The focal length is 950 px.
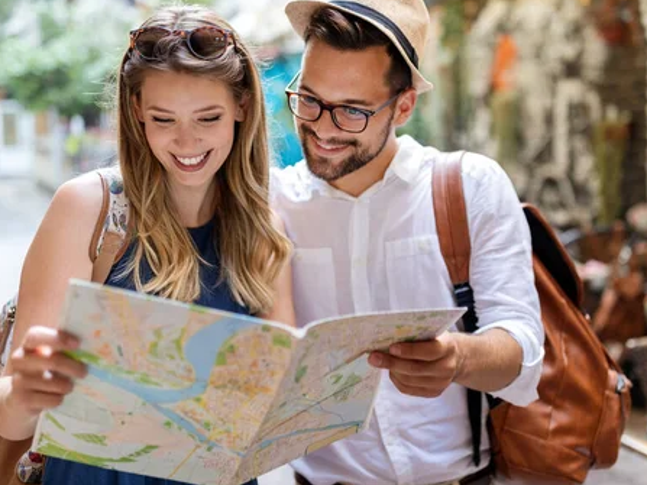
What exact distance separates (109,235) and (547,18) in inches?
298

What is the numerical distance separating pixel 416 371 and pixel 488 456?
2.05ft

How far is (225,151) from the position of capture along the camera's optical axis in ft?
5.31

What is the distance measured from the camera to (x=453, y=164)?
1933mm

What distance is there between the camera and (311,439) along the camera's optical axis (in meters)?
1.49

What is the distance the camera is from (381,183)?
6.36 ft

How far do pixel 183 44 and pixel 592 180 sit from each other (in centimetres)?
686

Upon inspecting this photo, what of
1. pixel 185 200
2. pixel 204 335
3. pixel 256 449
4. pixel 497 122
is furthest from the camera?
pixel 497 122

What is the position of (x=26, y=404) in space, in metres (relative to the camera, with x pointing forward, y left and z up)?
(1.22, 0.38, -0.21)

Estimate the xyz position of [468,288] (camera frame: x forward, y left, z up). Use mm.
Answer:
(1873, -285, -91)

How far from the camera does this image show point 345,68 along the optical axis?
1.85m

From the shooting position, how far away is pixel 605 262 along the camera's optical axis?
21.8ft

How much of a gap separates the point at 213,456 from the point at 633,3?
268 inches

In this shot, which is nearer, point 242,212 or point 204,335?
point 204,335

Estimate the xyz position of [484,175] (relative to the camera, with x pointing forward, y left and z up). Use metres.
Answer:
(1.88, -0.32, 0.13)

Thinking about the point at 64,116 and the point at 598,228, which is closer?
the point at 598,228

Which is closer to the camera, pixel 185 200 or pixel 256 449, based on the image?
pixel 256 449

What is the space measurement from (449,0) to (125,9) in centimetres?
1305

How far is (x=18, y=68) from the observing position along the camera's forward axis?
75.7 feet

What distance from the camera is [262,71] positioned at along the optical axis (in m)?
1.84

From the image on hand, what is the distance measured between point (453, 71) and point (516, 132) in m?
1.55

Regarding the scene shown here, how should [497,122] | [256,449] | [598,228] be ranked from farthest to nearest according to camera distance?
[497,122]
[598,228]
[256,449]

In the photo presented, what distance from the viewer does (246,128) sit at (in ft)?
5.55
